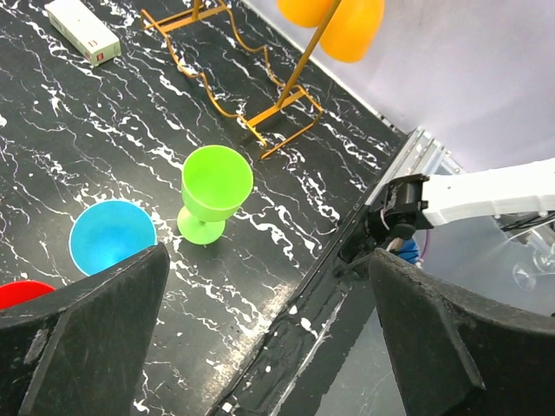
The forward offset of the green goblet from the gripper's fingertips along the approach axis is 23.6 cm.
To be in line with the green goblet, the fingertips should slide 7.0 cm left.
